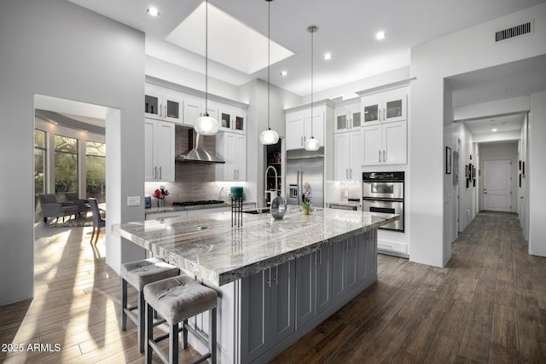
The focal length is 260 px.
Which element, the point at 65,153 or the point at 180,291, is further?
the point at 65,153

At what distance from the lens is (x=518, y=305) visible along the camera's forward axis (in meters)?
2.79

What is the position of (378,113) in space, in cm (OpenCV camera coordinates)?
(188, -122, 464)

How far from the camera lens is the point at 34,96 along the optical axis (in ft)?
9.60

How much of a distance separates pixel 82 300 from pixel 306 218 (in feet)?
8.66

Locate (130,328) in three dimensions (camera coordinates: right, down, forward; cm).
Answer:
(-128, 131, 232)

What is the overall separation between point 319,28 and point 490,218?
9.07 meters

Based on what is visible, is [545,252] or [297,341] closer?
[297,341]

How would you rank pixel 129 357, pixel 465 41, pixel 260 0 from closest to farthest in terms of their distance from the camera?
1. pixel 129 357
2. pixel 260 0
3. pixel 465 41

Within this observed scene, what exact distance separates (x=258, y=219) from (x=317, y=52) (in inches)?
124

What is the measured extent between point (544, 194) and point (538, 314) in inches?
115

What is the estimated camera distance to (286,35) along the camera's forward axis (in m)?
3.84

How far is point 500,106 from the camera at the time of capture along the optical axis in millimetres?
5145

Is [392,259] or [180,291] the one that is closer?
[180,291]

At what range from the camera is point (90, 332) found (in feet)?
7.39

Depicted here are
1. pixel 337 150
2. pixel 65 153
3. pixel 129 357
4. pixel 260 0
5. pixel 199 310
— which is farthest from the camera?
pixel 65 153

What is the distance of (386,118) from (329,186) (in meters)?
1.75

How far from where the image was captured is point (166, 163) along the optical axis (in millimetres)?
4426

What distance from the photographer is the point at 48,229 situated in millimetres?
6941

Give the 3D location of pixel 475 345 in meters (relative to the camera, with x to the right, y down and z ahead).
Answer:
(1.65, 1.33, 2.12)

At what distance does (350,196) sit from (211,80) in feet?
12.7

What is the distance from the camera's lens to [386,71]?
515 centimetres

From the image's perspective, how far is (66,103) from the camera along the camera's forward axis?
3.22 m
